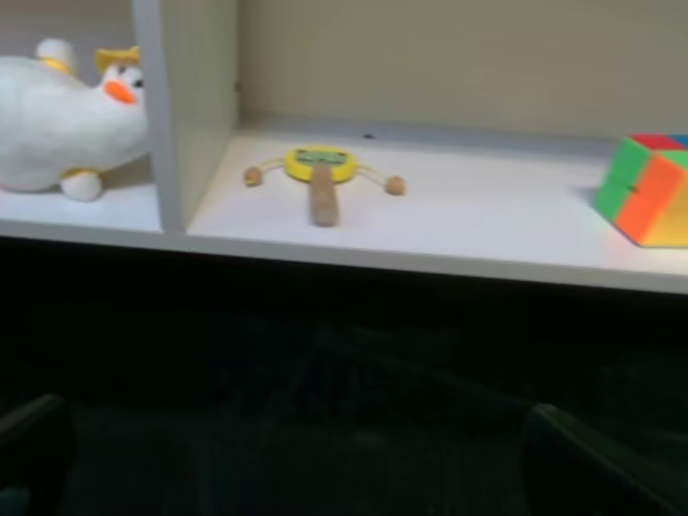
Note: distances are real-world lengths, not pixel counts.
(1) What distance is there between pixel (548, 63) and pixel (376, 402)?
Solution: 0.304 meters
(2) What's the depth of pixel (637, 29) in this frame?
Solution: 0.386 meters
(3) Is pixel (624, 234) less than 0.68 meters from the camera?
Solution: yes
